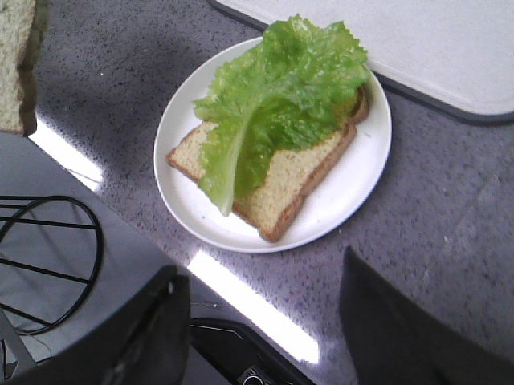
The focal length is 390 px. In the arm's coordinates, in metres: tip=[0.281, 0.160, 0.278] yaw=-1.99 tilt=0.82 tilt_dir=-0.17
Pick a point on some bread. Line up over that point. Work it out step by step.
Bread: at (24, 18)
Spot straight below the gripper: (329, 330)
Offset right in the picture ~ -0.146 m
Offset up in the picture ~ 0.171 m
Picture right, in the arm's axes = (cos(yaw), sin(yaw)) = (cos(-1.99), sin(-1.99)) = (-0.407, -0.913)
Picture up, in the arm's axes = (-sin(yaw), cos(yaw)) = (0.913, -0.407)
Move = offset right * picture right + offset up * picture up = -0.146 * (-0.407, -0.913) + 0.171 * (0.913, -0.407) = (0.216, 0.064) m
Target = tip + move = (0.281, 0.160) + (0.216, 0.064) = (0.497, 0.224) m
Length of the move = sqrt(0.216**2 + 0.064**2) = 0.225 m
Lined up already (within 0.02 m)? 0.225 >= 0.02, so no
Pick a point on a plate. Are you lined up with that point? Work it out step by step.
Plate: at (347, 186)
Spot straight below the gripper: (329, 330)
Offset right in the picture ~ 0.024 m
Offset up in the picture ~ 0.094 m
Picture right, in the arm's axes = (cos(yaw), sin(yaw)) = (cos(-1.99), sin(-1.99)) = (-0.407, -0.913)
Picture up, in the arm's axes = (-sin(yaw), cos(yaw)) = (0.913, -0.407)
Move = offset right * picture right + offset up * picture up = 0.024 * (-0.407, -0.913) + 0.094 * (0.913, -0.407) = (0.076, -0.060) m
Target = tip + move = (0.281, 0.160) + (0.076, -0.060) = (0.357, 0.100) m
Length of the move = sqrt(0.076**2 + (-0.060)**2) = 0.097 m
Lined up (within 0.02 m)? 0.097 >= 0.02, so no
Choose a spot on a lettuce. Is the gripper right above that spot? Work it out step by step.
Lettuce: at (274, 99)
Spot straight below the gripper: (329, 330)
Offset right in the picture ~ -0.018 m
Offset up in the picture ~ 0.152 m
Picture right, in the arm's axes = (cos(yaw), sin(yaw)) = (cos(-1.99), sin(-1.99)) = (-0.407, -0.913)
Picture up, in the arm's axes = (-sin(yaw), cos(yaw)) = (0.913, -0.407)
Move = offset right * picture right + offset up * picture up = -0.018 * (-0.407, -0.913) + 0.152 * (0.913, -0.407) = (0.146, -0.045) m
Target = tip + move = (0.281, 0.160) + (0.146, -0.045) = (0.427, 0.115) m
Length of the move = sqrt(0.146**2 + (-0.045)**2) = 0.153 m
Lined up (within 0.02 m)? 0.153 >= 0.02, so no
